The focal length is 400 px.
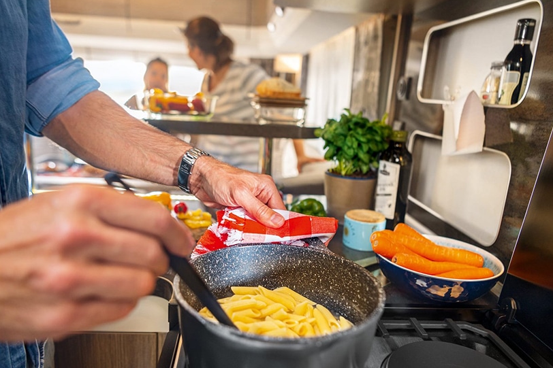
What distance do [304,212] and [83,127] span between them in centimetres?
55

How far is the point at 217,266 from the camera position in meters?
0.51

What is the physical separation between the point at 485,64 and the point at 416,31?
1.22 ft

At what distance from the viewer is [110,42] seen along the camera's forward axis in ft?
12.6

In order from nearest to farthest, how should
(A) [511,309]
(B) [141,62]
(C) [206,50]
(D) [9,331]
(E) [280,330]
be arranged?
(D) [9,331] < (E) [280,330] < (A) [511,309] < (C) [206,50] < (B) [141,62]

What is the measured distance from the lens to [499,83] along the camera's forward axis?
2.68 ft

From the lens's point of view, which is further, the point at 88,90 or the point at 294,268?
the point at 88,90

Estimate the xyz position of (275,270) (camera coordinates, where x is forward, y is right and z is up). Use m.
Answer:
(0.54, 0.00, -0.12)

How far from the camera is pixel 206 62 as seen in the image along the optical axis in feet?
7.39

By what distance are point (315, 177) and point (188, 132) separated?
57 centimetres

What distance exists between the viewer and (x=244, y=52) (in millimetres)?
4108

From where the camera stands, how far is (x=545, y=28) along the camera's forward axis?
0.71 m

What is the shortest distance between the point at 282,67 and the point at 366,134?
3.42m

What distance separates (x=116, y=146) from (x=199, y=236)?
0.32m

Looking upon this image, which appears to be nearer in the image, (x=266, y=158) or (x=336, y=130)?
(x=336, y=130)

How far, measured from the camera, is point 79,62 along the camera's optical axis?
816 millimetres

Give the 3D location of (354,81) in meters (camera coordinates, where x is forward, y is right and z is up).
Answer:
(1.98, 0.38, 0.49)

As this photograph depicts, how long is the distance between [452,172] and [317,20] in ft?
4.29

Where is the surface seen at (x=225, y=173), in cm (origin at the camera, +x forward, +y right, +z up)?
(73, -9, 2)

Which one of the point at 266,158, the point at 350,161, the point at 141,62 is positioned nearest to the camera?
the point at 350,161

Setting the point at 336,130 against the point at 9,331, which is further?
the point at 336,130

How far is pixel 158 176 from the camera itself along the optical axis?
80cm

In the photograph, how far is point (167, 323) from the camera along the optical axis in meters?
0.95
